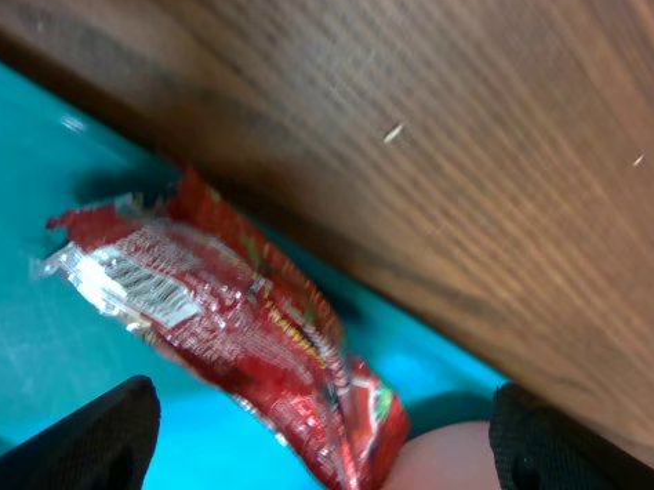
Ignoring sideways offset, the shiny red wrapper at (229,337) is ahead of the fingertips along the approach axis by 0.018 meters.
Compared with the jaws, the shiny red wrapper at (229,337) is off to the left.
